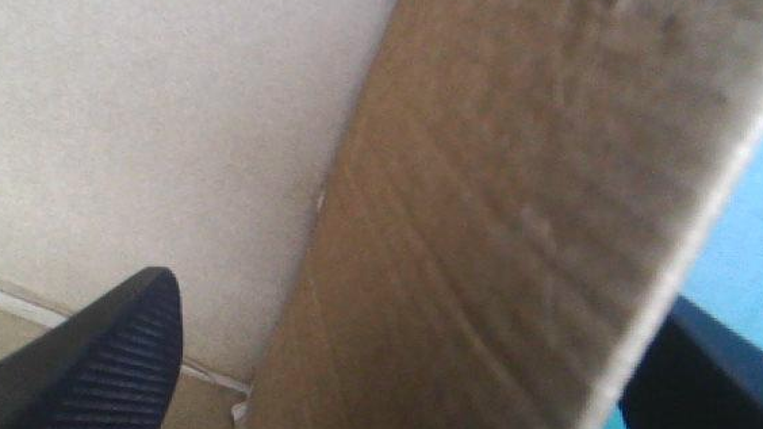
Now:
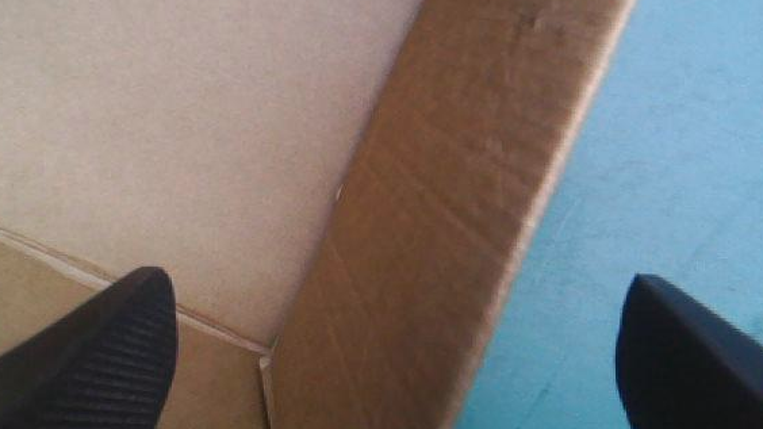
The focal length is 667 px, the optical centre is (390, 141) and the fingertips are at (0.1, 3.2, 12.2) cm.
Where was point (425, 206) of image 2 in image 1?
[425, 282]
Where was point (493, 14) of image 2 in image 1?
out of view
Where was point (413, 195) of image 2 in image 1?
[408, 254]
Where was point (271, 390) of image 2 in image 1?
out of view
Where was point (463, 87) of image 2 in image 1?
[483, 94]
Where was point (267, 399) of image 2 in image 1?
out of view
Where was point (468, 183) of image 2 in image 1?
[492, 274]
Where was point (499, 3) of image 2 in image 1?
out of view
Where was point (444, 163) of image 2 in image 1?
[453, 219]
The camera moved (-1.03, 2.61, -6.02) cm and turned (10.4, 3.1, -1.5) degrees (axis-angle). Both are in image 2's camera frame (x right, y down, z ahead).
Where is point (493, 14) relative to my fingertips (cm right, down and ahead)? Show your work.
Same point in image 1: out of view, so can't triangulate
Estimated depth ~ 15.7 cm
Right of the camera = (x - centre x) * depth / focal length = (493 - 390) * 15.7 / 667 = 2.4 cm
Down from the camera = (y - centre y) * depth / focal length = (14 - 141) * 15.7 / 667 = -3.0 cm
Offset = (right, down, depth) - fingertips = (2.4, -3.0, 15.7) - (0.1, 3.2, 12.2) = (2.3, -6.2, 3.5) cm
Would the fingertips close on that exact spot? no
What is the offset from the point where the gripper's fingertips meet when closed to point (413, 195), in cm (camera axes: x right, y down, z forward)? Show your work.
Same point in image 1: (408, 254)
Lens distortion: small
Without the rotation = (408, 254) rotated by (-10.4, -3.1, 1.5) degrees = (367, 384)
Shift in y = 384 - 195 = 189 px
Pixels from centre = 384 - 141 = 243 px
Depth = (focal length * move down - pixels from centre * move ahead) / shift = (667 * 2.61 - 243 * (-6.02)) / 189 = (1740.87 - (-1462.86)) / 189 = 3203.73 / 189 = 17.0 cm
Right of the camera = (x - centre x) * depth / focal length = (413 - 390) * 17.0 / 667 = 0.6 cm
Down from the camera = (y - centre y) * depth / focal length = (195 - 141) * 17.0 / 667 = 1.4 cm
Offset = (right, down, depth) - fingertips = (0.6, 1.4, 17.0) - (0.1, 3.2, 12.2) = (0.5, -1.8, 4.8) cm
Would the fingertips close on that exact spot? no
